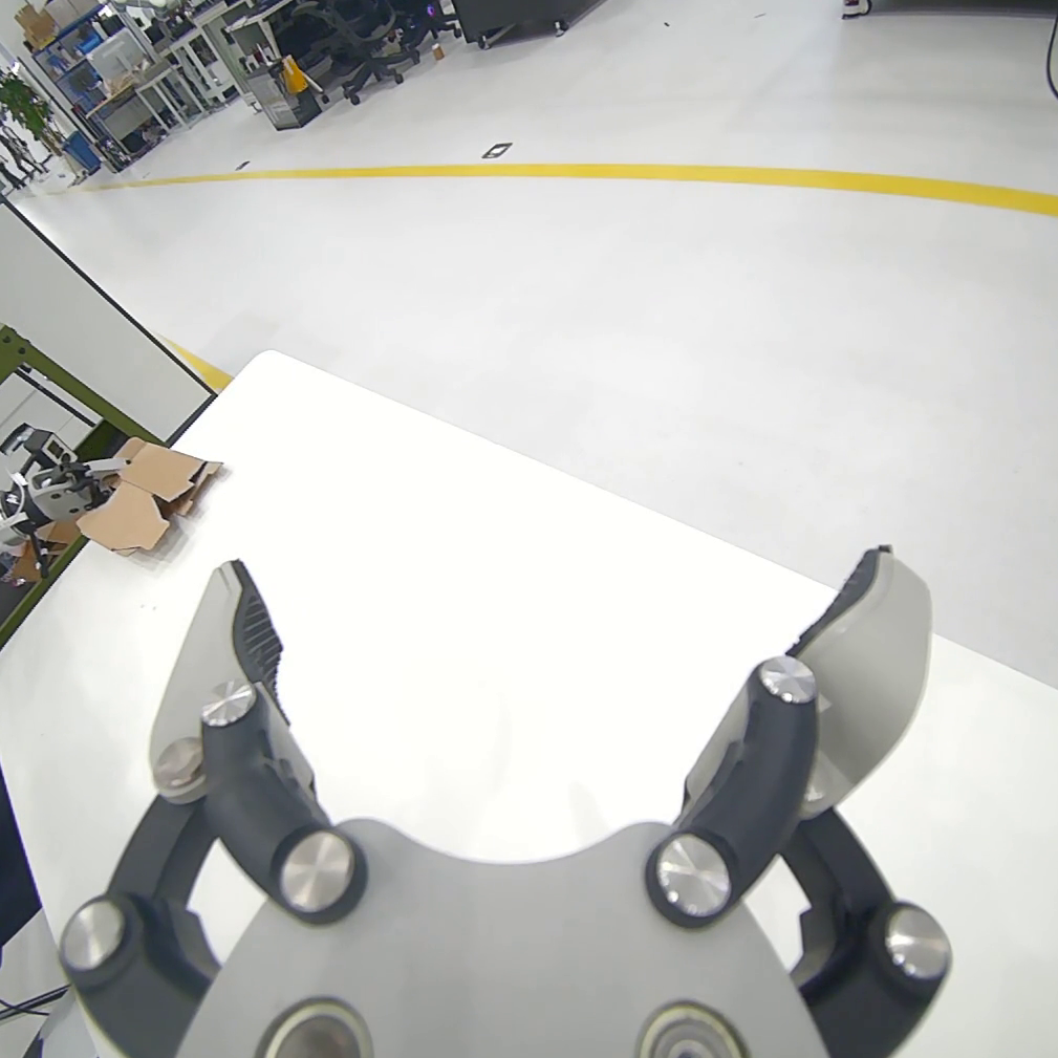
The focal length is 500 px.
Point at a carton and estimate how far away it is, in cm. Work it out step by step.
Location: (142, 501)
Edges: (114, 552), (175, 451)
Apparent span = √((175 - 114)² + (552 - 451)²) = 118 px
Real span ≈ 14.0 cm
Distance = focal length · real span / apparent span = 500 · 14.0 / 118 = 59.3 cm
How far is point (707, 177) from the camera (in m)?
1.635
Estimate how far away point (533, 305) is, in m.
1.585
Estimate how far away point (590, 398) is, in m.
1.317
